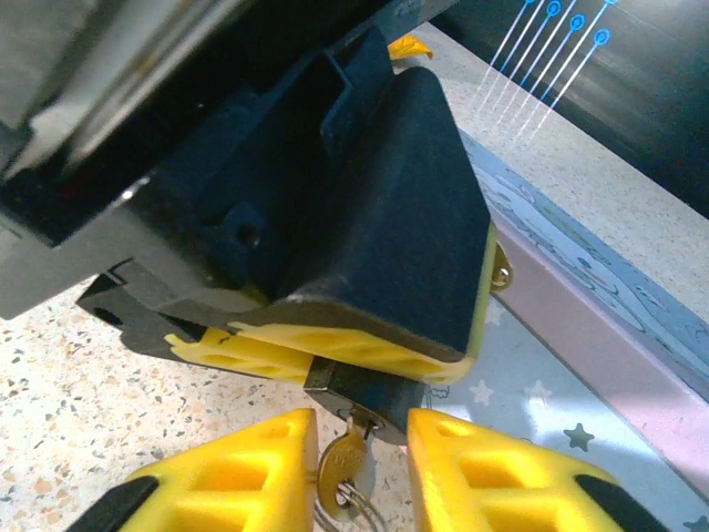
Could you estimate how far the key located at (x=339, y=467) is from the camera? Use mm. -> 89
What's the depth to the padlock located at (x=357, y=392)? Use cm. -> 8.8
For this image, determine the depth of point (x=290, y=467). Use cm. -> 6.7
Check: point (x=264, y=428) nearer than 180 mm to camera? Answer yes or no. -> yes
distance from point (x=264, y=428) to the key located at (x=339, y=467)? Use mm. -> 20
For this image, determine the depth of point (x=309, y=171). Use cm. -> 6.2
